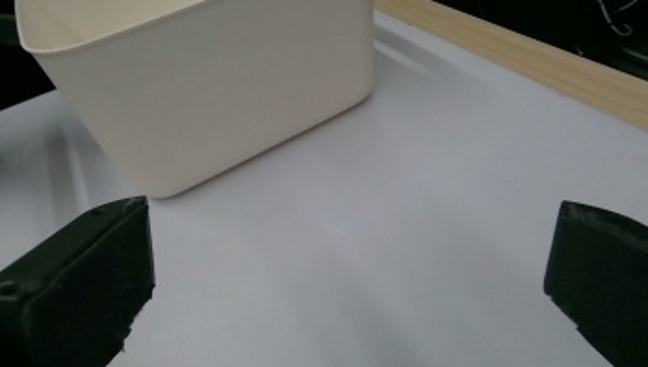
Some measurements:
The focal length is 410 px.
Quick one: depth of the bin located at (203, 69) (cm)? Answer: 27.3cm
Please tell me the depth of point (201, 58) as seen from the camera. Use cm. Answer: 26.7cm
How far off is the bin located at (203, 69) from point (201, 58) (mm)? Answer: 9mm
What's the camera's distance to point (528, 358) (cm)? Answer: 21.8cm
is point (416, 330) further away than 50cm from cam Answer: no
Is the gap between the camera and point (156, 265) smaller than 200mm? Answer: no
